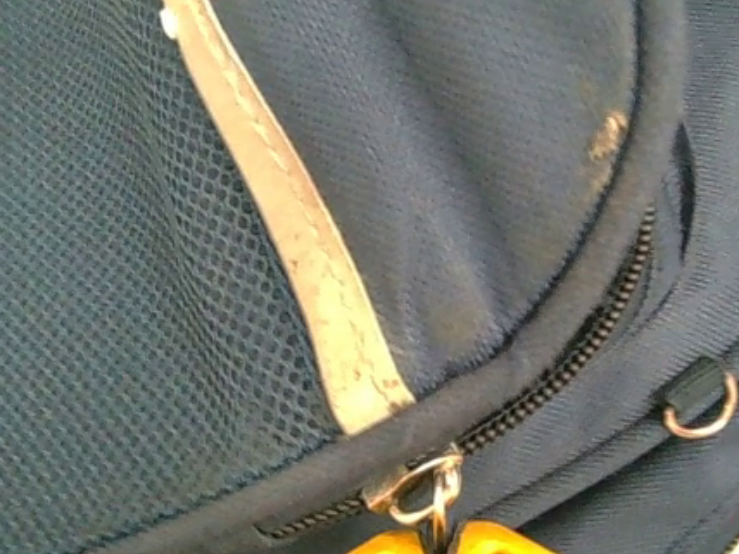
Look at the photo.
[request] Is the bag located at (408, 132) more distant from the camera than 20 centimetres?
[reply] no
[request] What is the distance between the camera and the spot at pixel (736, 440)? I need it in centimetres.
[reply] About 11.1 centimetres.
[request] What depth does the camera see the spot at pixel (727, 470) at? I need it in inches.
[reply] The camera is 4.4 inches from the spot at pixel (727, 470).
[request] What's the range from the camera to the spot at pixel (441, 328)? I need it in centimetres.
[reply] Somewhere near 7.9 centimetres.
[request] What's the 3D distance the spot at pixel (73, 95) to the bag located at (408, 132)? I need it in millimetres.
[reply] They're about 67 millimetres apart.
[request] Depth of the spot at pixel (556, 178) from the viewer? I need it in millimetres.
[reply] The spot at pixel (556, 178) sits about 80 millimetres away.
